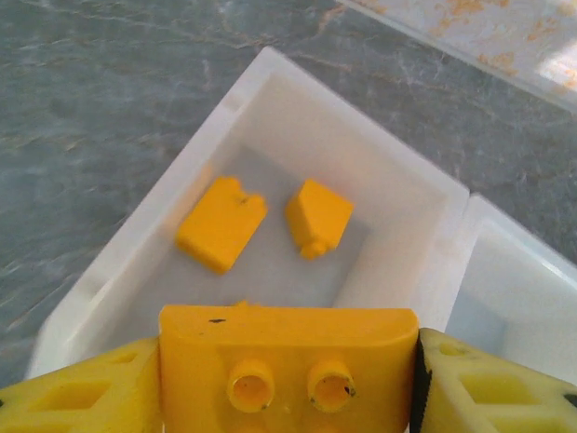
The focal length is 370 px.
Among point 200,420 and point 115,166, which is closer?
point 200,420

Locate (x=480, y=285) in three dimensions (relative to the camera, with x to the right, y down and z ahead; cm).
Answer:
(12.1, 4.3, 22.9)

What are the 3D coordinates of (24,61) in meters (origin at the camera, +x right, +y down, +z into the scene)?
(-0.152, -0.089, 0.208)

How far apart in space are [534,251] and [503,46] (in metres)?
0.238

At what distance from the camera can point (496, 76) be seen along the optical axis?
12.85 inches

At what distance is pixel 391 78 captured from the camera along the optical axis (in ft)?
0.942

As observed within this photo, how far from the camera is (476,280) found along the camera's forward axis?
0.227 meters

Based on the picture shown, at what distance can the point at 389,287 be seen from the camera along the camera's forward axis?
17.3cm

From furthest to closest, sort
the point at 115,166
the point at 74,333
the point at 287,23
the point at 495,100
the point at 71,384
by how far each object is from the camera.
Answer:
the point at 495,100 > the point at 287,23 > the point at 115,166 > the point at 74,333 > the point at 71,384

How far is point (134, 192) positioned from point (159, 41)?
0.104m

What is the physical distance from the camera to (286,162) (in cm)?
22.3

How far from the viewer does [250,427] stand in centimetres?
7.8

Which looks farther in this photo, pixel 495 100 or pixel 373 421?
pixel 495 100

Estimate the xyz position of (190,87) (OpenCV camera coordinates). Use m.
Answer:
(-0.063, -0.082, 0.234)

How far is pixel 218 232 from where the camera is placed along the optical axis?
0.182 m

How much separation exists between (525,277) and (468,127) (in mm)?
148

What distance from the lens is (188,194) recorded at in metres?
0.148

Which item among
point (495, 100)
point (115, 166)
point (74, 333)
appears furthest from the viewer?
point (495, 100)

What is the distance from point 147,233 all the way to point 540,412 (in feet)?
0.389

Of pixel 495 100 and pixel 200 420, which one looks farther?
pixel 495 100

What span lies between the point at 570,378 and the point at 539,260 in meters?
0.076

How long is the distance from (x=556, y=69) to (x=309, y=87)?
1.007 feet

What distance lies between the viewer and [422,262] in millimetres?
162
